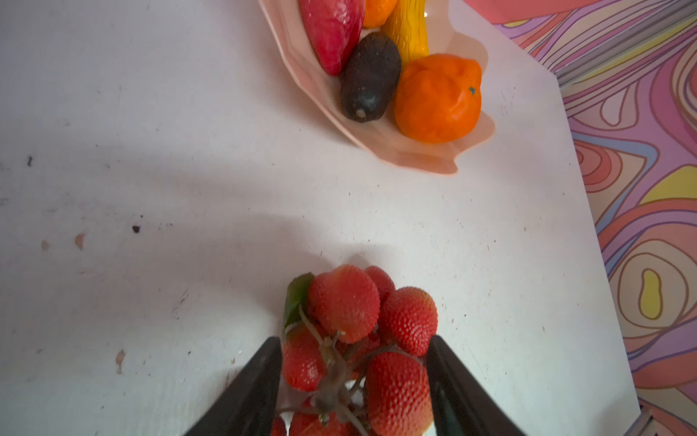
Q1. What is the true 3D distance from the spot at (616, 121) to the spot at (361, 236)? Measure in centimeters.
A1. 74.2 centimeters

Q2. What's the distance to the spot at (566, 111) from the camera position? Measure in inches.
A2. 26.0 inches

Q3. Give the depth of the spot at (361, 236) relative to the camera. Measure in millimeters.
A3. 224 millimeters

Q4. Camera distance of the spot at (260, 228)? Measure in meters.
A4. 0.180 meters

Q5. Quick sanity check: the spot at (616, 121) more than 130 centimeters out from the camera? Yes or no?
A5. No

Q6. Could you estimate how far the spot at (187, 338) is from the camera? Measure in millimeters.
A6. 146 millimeters

